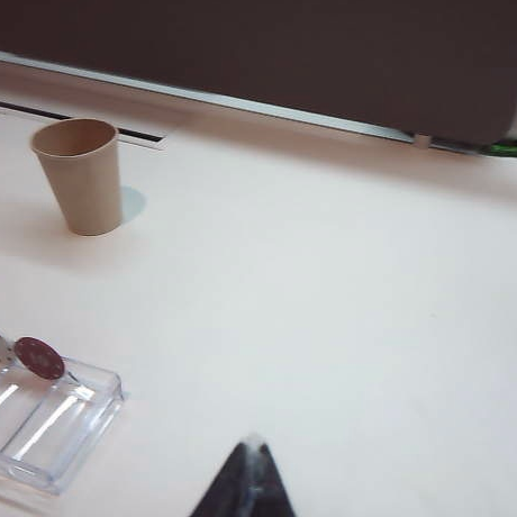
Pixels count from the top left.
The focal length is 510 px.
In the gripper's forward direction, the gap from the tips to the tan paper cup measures 35.7 cm.
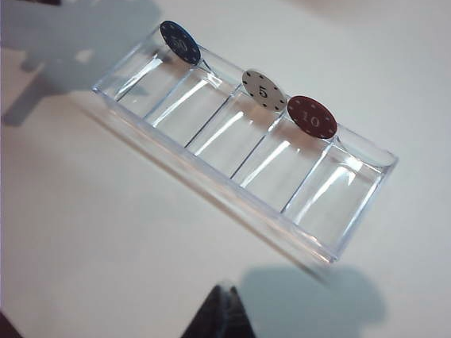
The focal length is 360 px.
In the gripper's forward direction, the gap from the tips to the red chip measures 15.8 cm.
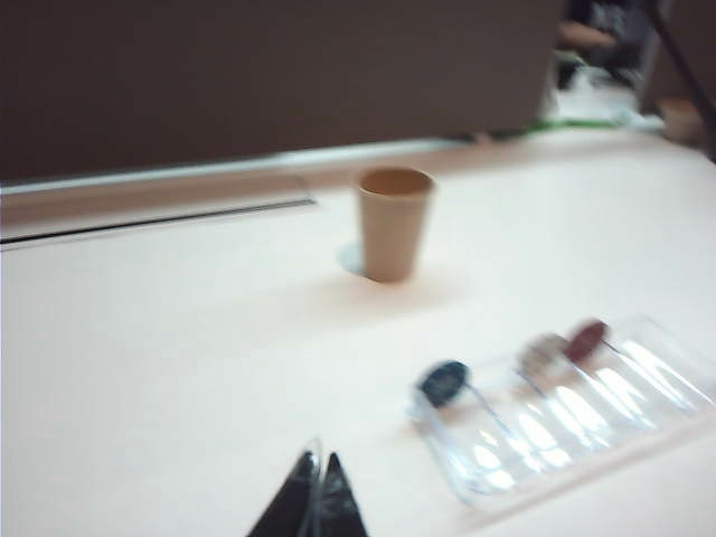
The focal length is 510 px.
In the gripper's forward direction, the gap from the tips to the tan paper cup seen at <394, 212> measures 32.7 cm.
